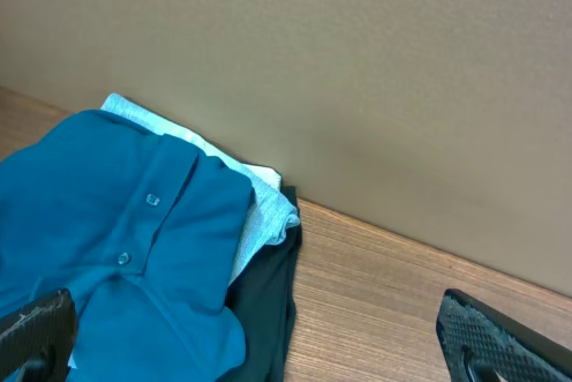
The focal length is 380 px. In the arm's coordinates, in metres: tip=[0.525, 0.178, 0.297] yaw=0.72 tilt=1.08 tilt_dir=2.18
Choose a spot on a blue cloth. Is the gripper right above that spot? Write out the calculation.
Blue cloth: pixel (104, 215)
Spot straight below the gripper: below the image
Error right in the image ~ -0.090 m
Error up in the image ~ 0.122 m
Image right, in the arm's axes = (cos(yaw), sin(yaw)) = (cos(0.72), sin(0.72)) = (0.752, 0.659)
Image up, in the arm's axes = (-sin(yaw), cos(yaw)) = (-0.659, 0.752)
Move = error right * image right + error up * image up = -0.090 * (0.752, 0.659) + 0.122 * (-0.659, 0.752) = (-0.148, 0.032) m
Target = tip + move = (0.525, 0.178) + (-0.148, 0.032) = (0.377, 0.210) m
Distance to move = sqrt((-0.148)**2 + 0.032**2) = 0.151 m
Lined up (within 0.02 m)? 0.151 >= 0.02, so no
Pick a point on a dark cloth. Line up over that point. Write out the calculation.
Dark cloth: pixel (261, 302)
Spot straight below the gripper: below the image
Error right in the image ~ 0.057 m
Error up in the image ~ 0.079 m
Image right, in the arm's axes = (cos(yaw), sin(yaw)) = (cos(0.72), sin(0.72)) = (0.752, 0.659)
Image up, in the arm's axes = (-sin(yaw), cos(yaw)) = (-0.659, 0.752)
Move = error right * image right + error up * image up = 0.057 * (0.752, 0.659) + 0.079 * (-0.659, 0.752) = (-0.009, 0.097) m
Target = tip + move = (0.525, 0.178) + (-0.009, 0.097) = (0.516, 0.275) m
Distance to move = sqrt((-0.009)**2 + 0.097**2) = 0.097 m
Lined up before the move (within 0.02 m)? 0.097 >= 0.02, so no
